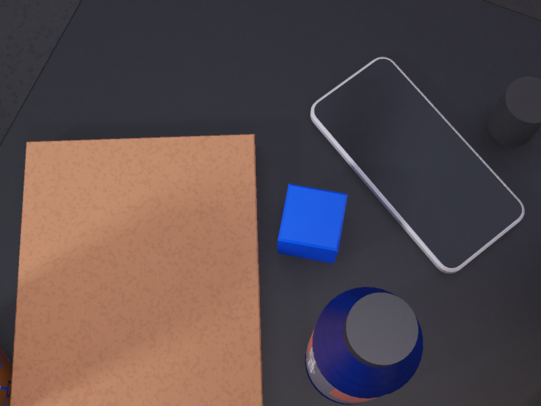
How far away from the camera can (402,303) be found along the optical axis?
0.315 metres

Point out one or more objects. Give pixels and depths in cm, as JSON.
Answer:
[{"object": "bottle", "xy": [363, 346], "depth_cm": 30.9}, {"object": "phone", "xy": [417, 164], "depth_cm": 48.4}, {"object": "cube", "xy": [312, 223], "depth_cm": 44.4}]

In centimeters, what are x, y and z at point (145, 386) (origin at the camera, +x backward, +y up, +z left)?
(-43.2, -10.6, 7.2)

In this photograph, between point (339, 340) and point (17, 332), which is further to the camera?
point (17, 332)

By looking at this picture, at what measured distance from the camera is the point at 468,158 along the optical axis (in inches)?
19.11

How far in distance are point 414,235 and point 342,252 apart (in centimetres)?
4.6

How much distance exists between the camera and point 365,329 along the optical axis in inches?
12.26

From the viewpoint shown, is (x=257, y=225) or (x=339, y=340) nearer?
(x=339, y=340)

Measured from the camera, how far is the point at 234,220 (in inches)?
18.16

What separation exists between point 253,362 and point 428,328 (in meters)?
0.111

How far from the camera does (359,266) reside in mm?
473

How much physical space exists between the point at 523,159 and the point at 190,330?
0.797 ft

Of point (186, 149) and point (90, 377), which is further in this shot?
point (186, 149)

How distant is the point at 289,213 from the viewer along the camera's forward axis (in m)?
0.446

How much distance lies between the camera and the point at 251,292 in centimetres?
44.8

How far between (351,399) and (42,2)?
1.202 m

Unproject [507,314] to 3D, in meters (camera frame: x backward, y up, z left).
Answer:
(-0.464, -0.069, -0.147)

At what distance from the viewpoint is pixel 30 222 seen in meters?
0.461
